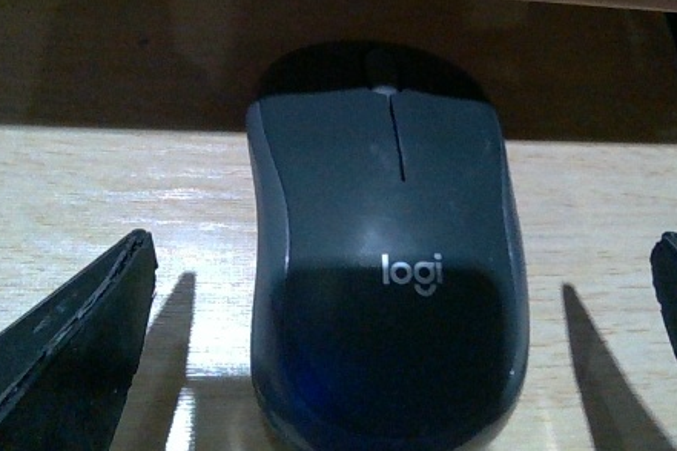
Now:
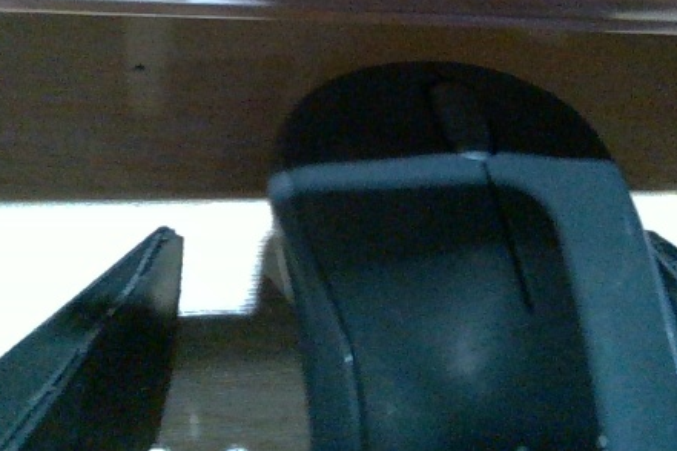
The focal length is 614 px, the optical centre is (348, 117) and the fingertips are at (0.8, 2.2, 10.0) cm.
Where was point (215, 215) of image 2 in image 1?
[217, 141]
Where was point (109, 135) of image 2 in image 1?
[153, 88]
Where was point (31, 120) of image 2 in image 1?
[102, 74]
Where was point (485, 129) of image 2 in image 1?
[395, 77]
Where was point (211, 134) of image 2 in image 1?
[217, 88]
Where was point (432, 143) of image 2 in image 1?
[357, 83]
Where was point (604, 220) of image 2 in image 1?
[470, 135]
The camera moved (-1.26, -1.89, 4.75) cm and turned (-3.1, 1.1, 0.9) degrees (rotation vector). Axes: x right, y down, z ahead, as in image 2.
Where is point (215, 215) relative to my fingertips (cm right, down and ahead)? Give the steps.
In image 1: (217, 141)
Lens distortion: small
Corrected for the turn = (217, 141) rotated by (3.1, -1.1, -0.9) degrees = (205, 110)
Disparity in y = 110 - 215 = -105 px
Pixels from centre = 110 - 117 = -7 px
Depth = (focal length * move down - pixels from centre * move ahead) / disparity = (614 * (-1.89) - (-7) * 4.75) / (-105) = (-1160.46 - (-33.25)) / (-105) = -1127.21 / (-105) = 10.7 cm
Right of the camera = (x - centre x) * depth / focal length = (215 - 348) * 10.7 / 614 = -2.3 cm
Down from the camera = (y - centre y) * depth / focal length = (215 - 117) * 10.7 / 614 = 1.7 cm
From the fingertips = (right, down, depth) - fingertips = (-2.3, 1.7, 10.7) - (0.8, 2.2, 10.0) = (-3.1, -0.5, 0.7) cm
Between the fingers? maybe
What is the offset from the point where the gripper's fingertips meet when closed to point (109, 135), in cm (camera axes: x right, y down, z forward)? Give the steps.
In image 1: (153, 88)
Lens distortion: small
Corrected for the turn = (153, 88) rotated by (3.1, -1.1, -0.9) degrees = (138, 57)
Disparity in y = 57 - 135 = -78 px
Pixels from centre = 57 - 117 = -60 px
Depth = (focal length * move down - pixels from centre * move ahead) / disparity = (614 * (-1.89) - (-60) * 4.75) / (-78) = (-1160.46 - (-285)) / (-78) = -875.46 / (-78) = 11.2 cm
Right of the camera = (x - centre x) * depth / focal length = (109 - 348) * 11.2 / 614 = -4.4 cm
Down from the camera = (y - centre y) * depth / focal length = (135 - 117) * 11.2 / 614 = 0.3 cm
From the fingertips = (right, down, depth) - fingertips = (-4.4, 0.3, 11.2) - (0.8, 2.2, 10.0) = (-5.2, -1.9, 1.2) cm
Between the fingers? no
